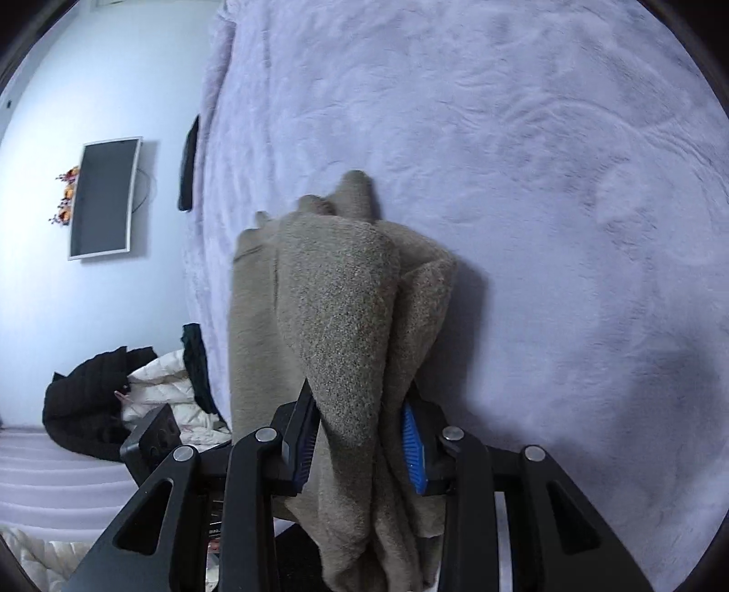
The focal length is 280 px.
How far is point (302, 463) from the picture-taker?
0.07 meters

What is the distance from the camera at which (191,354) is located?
79.9cm

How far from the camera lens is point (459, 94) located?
0.292ft

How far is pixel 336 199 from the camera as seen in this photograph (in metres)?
0.15

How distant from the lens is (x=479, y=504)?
50mm

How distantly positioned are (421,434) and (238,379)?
172mm

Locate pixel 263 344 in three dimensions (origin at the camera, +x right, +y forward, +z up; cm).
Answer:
(-6.4, 18.6, -2.4)

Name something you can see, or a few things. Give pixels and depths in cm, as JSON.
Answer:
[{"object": "grey-brown knitted sweater", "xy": [337, 310], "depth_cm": 9.2}]

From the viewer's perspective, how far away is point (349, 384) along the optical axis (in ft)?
0.29

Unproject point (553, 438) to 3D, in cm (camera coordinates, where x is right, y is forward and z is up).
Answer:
(7.0, 7.5, -4.6)

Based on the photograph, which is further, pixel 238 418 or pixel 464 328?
pixel 238 418

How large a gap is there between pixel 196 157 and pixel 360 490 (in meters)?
0.77

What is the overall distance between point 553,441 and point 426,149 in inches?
5.07

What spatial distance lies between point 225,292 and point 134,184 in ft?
5.07

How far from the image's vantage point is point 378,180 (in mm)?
132

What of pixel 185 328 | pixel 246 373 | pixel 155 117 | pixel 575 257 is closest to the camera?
pixel 575 257

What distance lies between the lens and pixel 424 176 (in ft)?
0.36

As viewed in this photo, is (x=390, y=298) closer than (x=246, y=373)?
Yes
